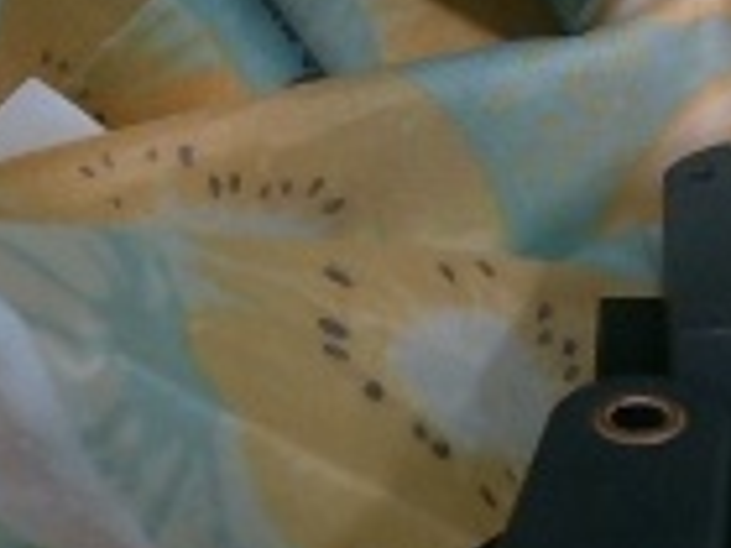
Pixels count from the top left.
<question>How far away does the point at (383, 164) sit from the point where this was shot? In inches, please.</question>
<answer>Approx. 4.5 in</answer>
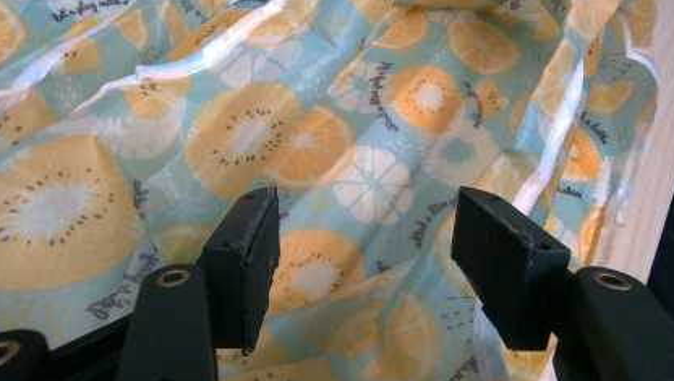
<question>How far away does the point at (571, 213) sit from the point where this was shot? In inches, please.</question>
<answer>Approx. 7.3 in</answer>
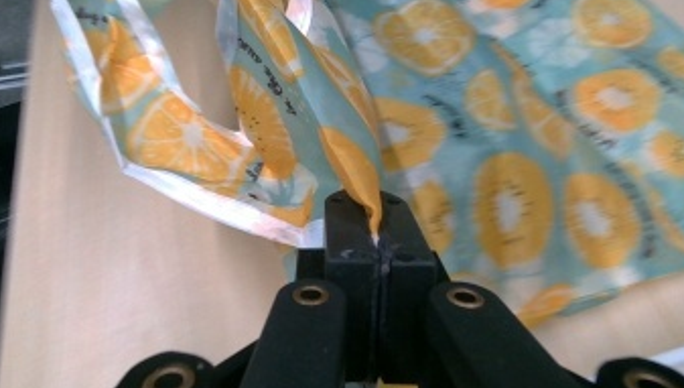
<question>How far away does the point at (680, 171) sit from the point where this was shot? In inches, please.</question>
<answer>Approx. 10.4 in</answer>
